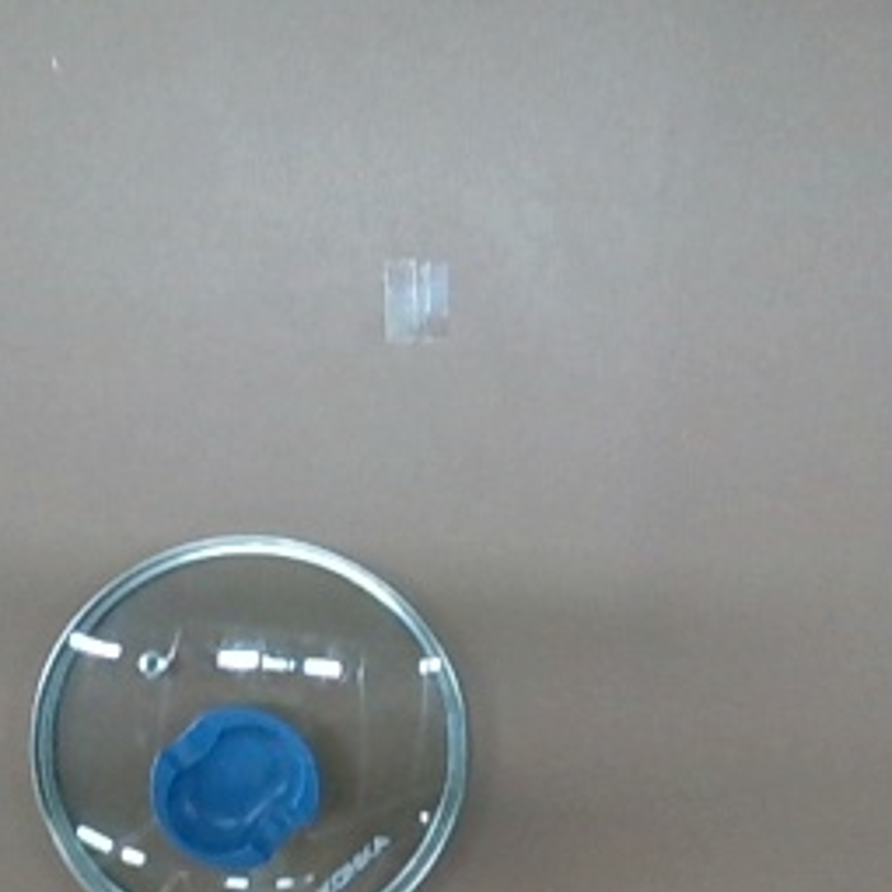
| the blue knob physical width | 61 mm |
